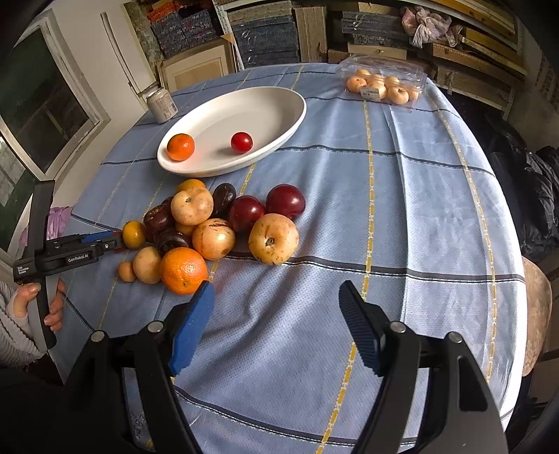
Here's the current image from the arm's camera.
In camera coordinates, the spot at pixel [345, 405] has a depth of 0.126 m.
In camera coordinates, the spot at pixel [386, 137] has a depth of 0.266 m.
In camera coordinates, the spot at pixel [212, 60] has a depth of 1.000 m.
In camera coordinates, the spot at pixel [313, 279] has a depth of 0.188 m.
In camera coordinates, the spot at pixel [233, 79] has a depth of 0.509 m.
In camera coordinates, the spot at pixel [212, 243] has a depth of 0.199 m.
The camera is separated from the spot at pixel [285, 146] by 0.290 m.
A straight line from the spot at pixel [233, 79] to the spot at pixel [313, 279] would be 0.604 m long.
